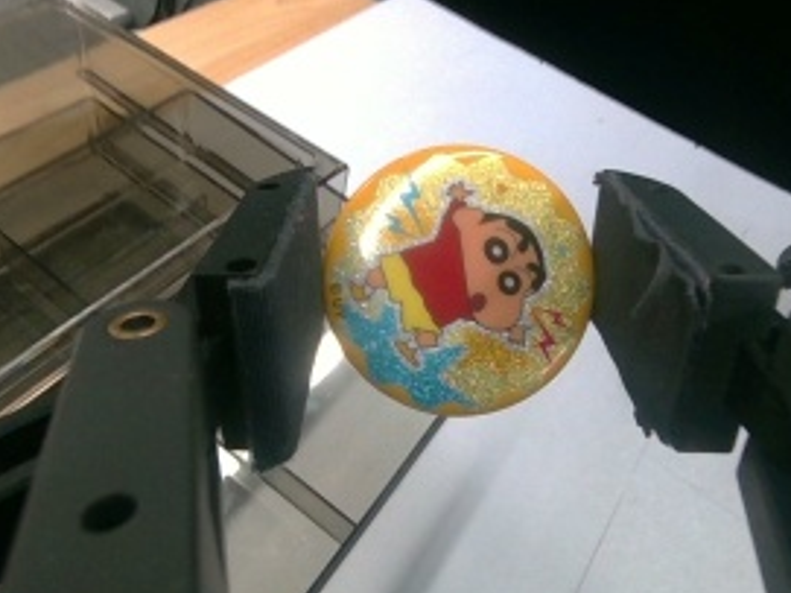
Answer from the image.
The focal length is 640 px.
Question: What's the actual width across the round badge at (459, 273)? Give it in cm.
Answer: About 4.0 centimetres

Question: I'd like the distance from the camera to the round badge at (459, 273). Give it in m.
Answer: About 0.093 metres

